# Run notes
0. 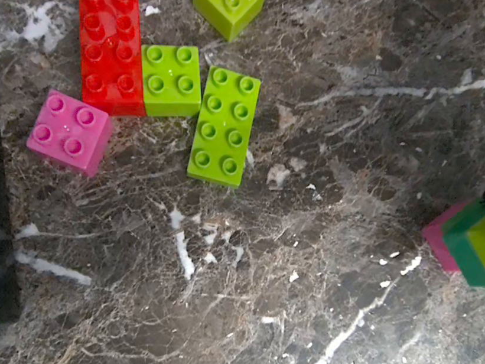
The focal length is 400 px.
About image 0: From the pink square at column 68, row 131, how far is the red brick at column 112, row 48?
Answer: 4.9 centimeters
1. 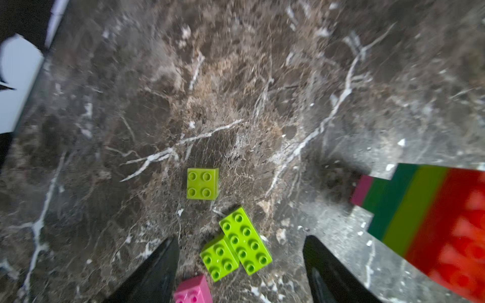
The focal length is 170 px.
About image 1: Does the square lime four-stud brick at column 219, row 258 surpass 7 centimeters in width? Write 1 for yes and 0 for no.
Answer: 0
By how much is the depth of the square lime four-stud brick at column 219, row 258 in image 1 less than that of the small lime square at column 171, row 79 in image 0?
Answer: 4.0 centimeters
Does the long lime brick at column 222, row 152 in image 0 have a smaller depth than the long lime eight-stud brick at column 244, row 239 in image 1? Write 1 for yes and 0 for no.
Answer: 0
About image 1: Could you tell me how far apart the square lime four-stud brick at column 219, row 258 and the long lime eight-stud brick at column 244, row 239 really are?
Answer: 3.2 centimeters
